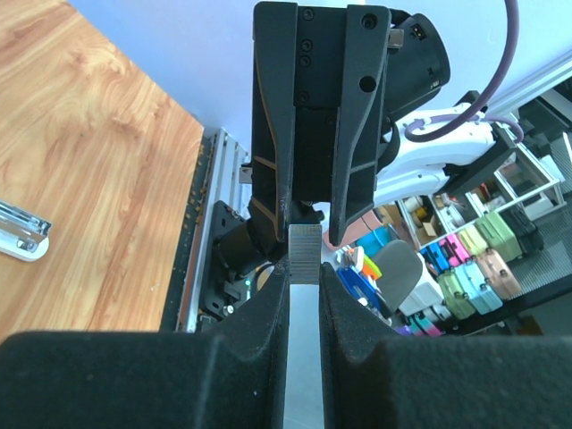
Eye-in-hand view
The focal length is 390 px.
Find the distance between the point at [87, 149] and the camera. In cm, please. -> approximately 44.1 cm
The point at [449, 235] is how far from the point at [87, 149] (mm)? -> approximately 4300 mm
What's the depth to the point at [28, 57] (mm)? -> approximately 440 mm
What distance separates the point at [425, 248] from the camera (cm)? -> approximately 427.2 cm
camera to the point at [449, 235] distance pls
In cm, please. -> approximately 421.1 cm
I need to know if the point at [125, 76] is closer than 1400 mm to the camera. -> yes
